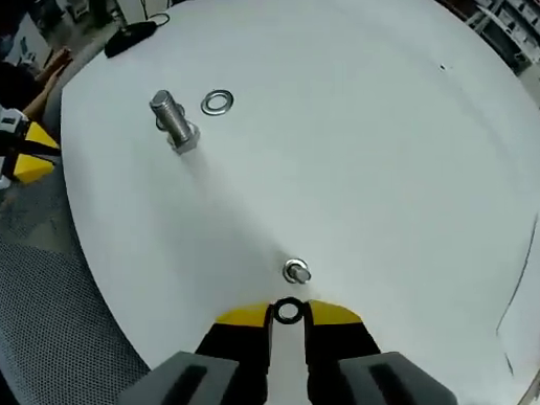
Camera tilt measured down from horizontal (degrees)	75 deg
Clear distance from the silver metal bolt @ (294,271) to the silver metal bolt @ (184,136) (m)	0.138 m
